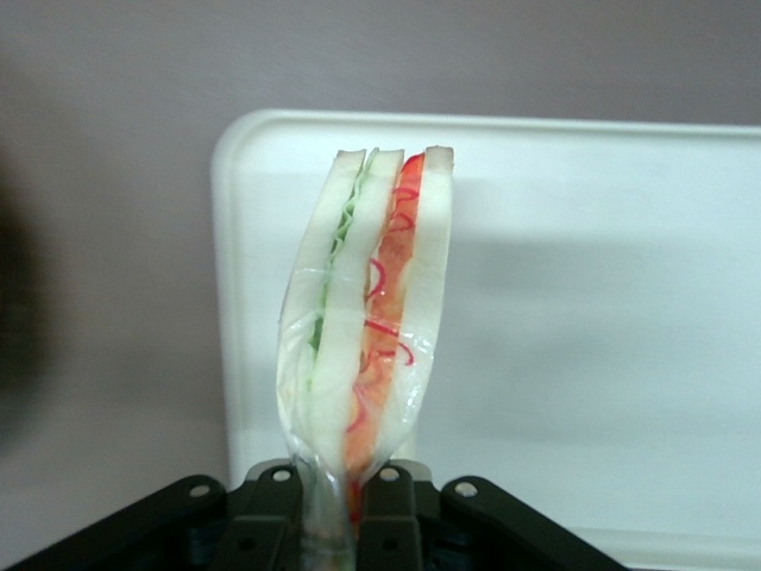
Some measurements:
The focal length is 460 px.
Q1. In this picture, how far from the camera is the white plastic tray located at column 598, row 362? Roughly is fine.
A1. 269 mm

